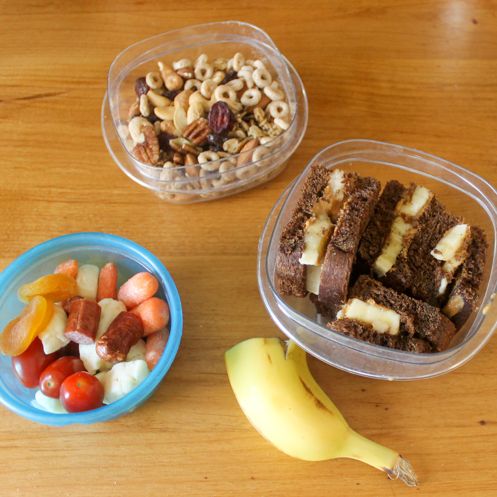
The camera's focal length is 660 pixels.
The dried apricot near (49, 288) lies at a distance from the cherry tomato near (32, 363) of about 0.042 m.
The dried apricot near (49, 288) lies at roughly 0.361 m from the camera.
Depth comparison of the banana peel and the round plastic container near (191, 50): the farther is the round plastic container.
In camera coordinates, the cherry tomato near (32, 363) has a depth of 0.358 m.
